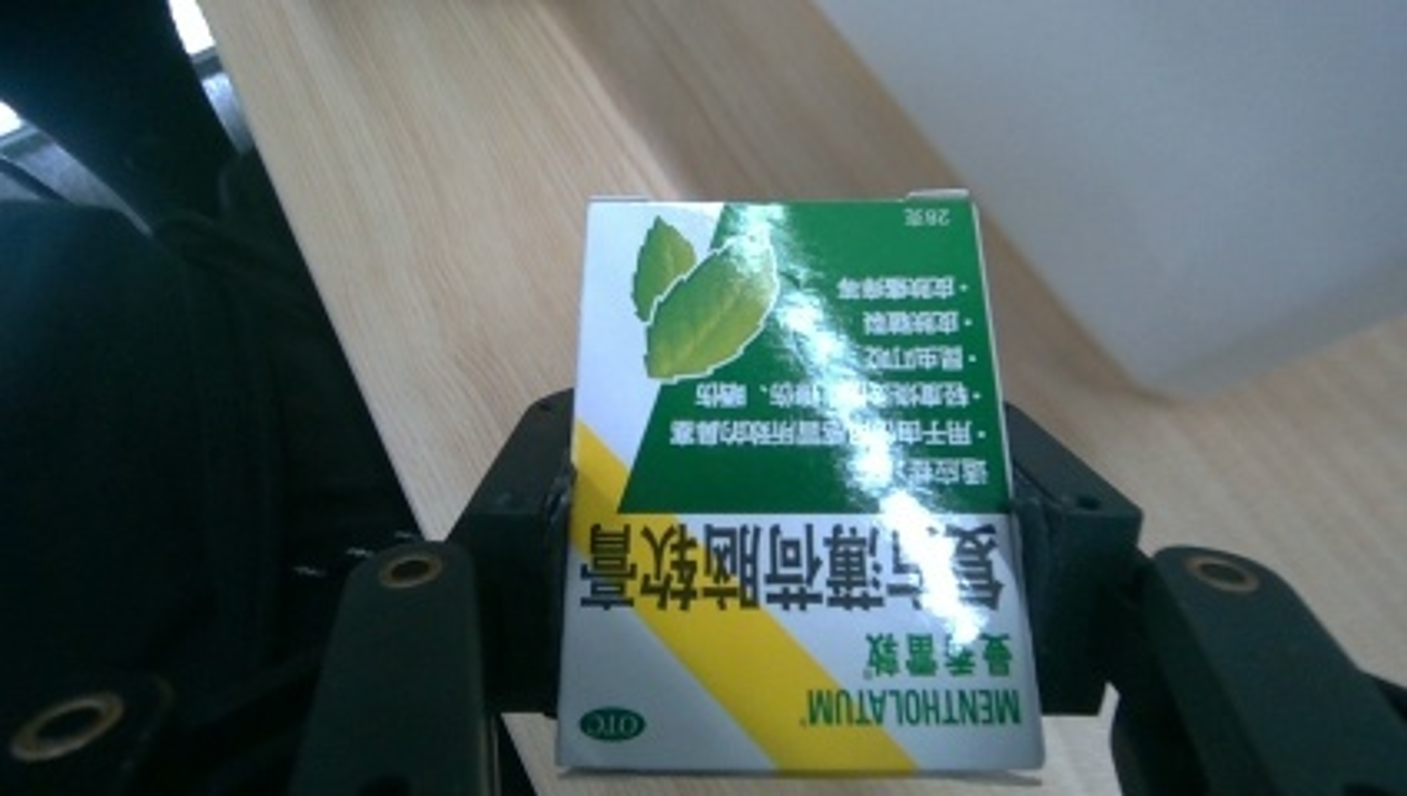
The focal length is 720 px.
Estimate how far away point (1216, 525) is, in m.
0.15
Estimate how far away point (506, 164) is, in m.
0.19
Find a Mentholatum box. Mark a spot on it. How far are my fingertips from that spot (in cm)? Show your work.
Where the fingertips would meet: pixel (759, 439), depth ≈ 11.2 cm
Mentholatum box: pixel (798, 638), depth ≈ 6.9 cm
Forward = object depth - fingertip depth = 6.9 - 11.2 = -4.3 cm
Right of the fingertips ≈ 0.0 cm
Down from the fingertips ≈ 1.6 cm
Total distance = sqrt(forward^2 + right^2 + down^2) = sqrt((-4.3)^2 + 0.0^2 + 1.6^2) = 4.6 cm
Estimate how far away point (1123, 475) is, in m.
0.16
